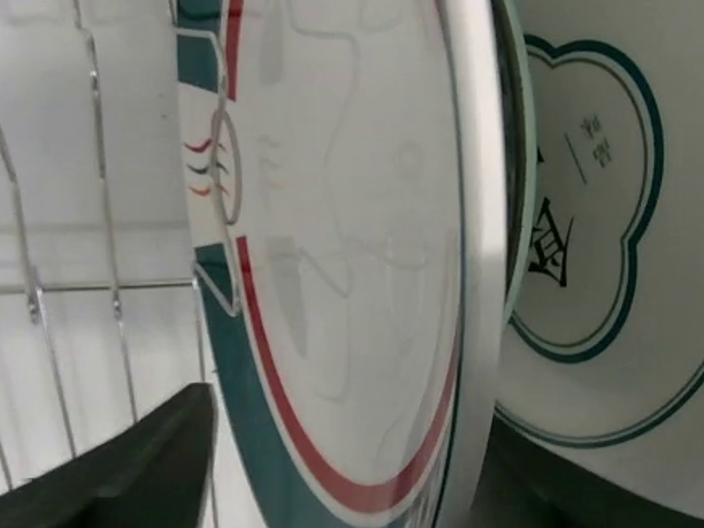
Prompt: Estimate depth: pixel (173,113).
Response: ~25.3 cm

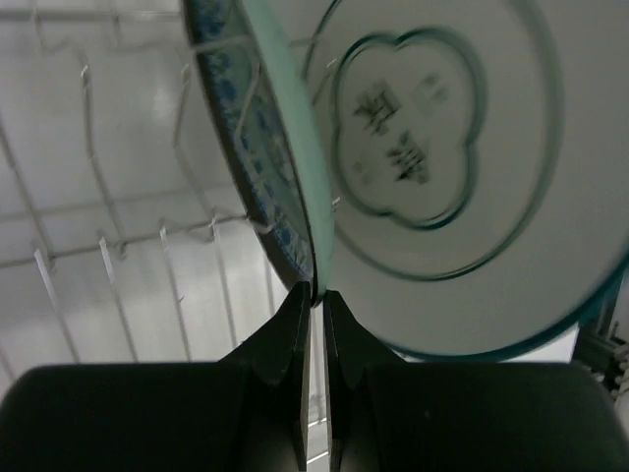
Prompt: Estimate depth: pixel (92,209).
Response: ~22.6 cm

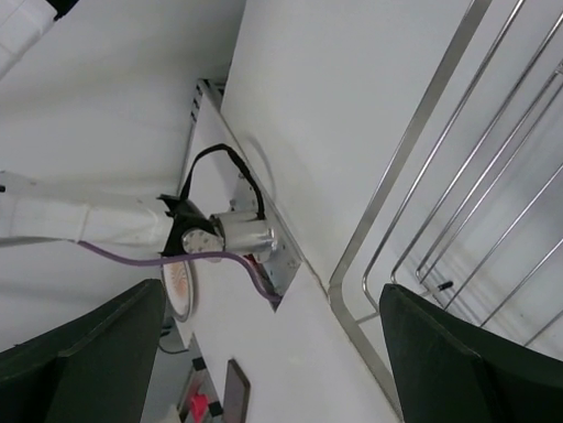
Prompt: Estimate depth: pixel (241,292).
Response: ~76.0 cm

